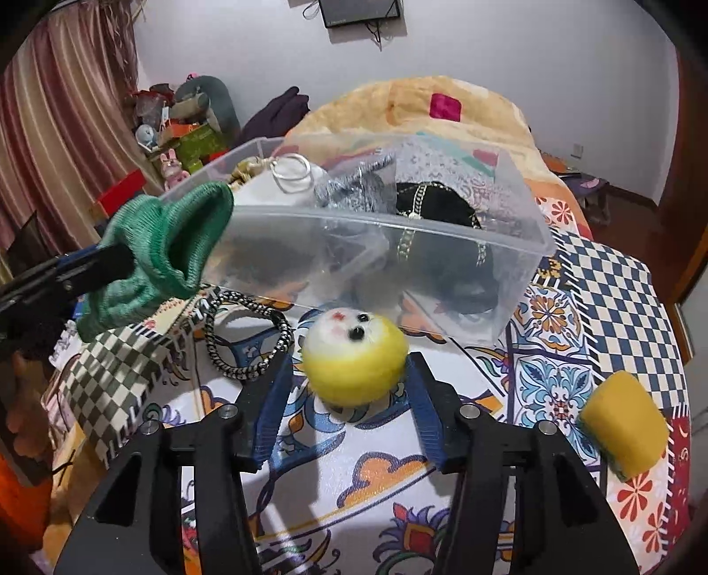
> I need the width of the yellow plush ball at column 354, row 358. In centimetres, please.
about 4.5 centimetres
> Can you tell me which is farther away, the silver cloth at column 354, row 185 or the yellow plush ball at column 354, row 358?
the silver cloth
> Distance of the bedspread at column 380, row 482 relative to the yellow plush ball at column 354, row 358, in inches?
about 2.3 inches
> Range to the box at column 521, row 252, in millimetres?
about 91 millimetres
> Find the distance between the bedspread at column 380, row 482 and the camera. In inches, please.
about 3.9 inches
